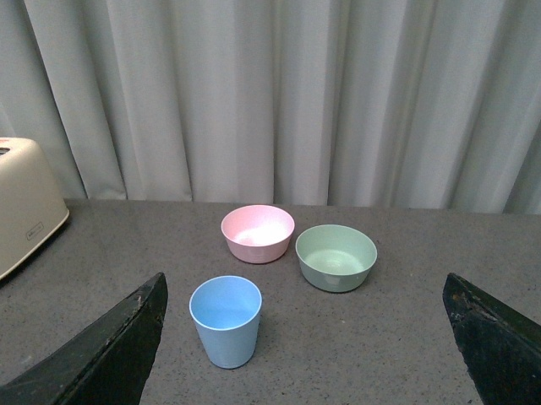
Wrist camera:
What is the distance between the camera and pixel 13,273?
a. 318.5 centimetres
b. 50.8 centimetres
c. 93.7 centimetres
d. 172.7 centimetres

b.

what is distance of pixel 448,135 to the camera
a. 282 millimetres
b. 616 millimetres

b.

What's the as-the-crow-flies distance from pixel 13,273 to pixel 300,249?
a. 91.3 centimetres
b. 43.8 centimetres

b.

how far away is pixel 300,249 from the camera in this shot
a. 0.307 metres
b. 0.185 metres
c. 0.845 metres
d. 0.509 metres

d.

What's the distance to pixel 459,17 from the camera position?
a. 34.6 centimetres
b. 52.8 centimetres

b.

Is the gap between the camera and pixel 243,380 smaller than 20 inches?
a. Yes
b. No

a.

